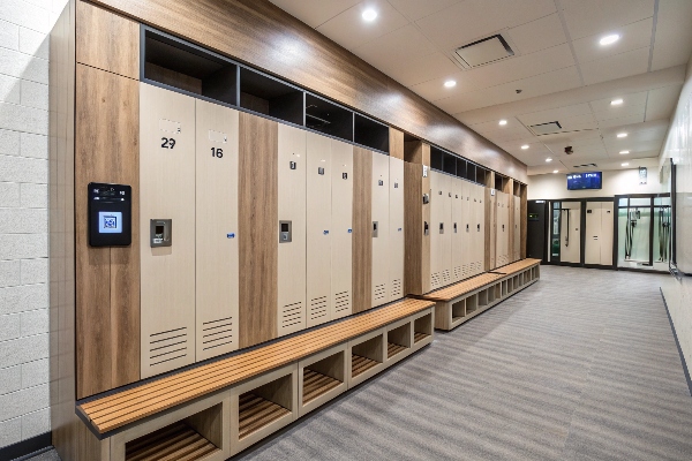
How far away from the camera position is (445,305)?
4.56 metres

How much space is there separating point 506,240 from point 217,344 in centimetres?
773

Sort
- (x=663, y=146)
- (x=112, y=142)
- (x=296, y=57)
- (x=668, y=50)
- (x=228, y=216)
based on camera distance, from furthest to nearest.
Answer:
(x=663, y=146) → (x=668, y=50) → (x=296, y=57) → (x=228, y=216) → (x=112, y=142)

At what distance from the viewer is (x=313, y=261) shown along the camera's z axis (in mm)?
3086

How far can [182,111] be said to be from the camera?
216 centimetres

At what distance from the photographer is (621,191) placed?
10789 mm

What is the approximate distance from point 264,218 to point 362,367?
5.45 feet

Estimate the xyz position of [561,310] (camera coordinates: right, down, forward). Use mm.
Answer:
(3664, 1365, 5785)

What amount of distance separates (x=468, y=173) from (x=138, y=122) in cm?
605

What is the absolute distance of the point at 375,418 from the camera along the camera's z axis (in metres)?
2.47

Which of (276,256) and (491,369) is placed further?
(491,369)

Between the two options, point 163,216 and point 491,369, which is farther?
point 491,369

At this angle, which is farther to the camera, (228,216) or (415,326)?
(415,326)

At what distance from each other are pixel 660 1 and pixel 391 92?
8.16ft

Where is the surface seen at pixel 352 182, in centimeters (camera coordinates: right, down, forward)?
(7, -50, 352)

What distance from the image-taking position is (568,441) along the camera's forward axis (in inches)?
87.8

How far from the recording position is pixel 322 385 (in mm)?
2762

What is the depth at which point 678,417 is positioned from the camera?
2.54m

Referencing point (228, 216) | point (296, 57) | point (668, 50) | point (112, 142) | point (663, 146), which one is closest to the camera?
point (112, 142)

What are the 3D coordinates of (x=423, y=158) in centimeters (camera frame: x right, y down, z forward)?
(109, -101, 475)

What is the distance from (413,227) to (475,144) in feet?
10.1

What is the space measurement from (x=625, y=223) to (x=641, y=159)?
6.67 ft

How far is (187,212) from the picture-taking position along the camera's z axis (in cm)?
218
